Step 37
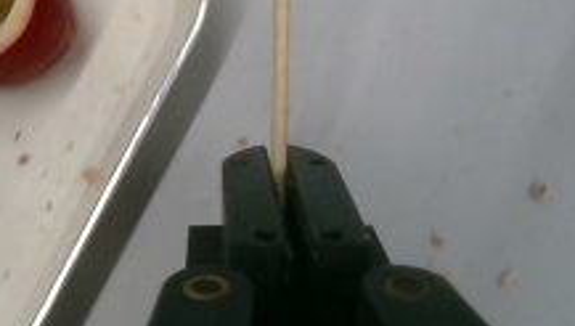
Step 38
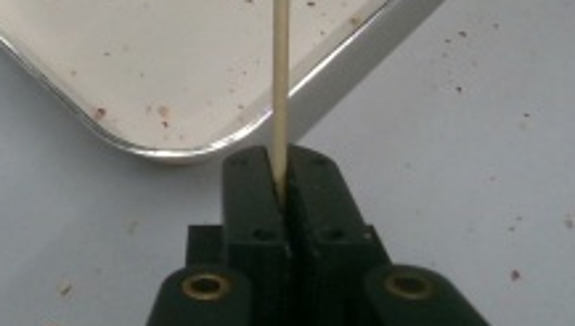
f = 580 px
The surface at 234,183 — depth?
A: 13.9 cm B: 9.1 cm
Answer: B
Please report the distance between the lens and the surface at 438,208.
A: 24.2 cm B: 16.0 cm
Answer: B
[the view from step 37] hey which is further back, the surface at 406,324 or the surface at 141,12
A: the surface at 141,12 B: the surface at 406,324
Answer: A
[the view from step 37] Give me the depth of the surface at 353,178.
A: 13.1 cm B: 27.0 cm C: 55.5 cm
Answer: A
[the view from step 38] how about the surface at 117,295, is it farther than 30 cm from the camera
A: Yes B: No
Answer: B
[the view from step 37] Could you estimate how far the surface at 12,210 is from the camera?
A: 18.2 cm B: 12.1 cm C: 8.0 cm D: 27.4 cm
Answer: B
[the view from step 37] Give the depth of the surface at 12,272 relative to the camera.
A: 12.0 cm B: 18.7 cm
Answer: A
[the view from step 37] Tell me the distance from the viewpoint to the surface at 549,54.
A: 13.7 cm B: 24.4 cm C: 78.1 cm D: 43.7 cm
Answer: A
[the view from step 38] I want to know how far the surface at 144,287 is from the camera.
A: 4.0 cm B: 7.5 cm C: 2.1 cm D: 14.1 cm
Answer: D
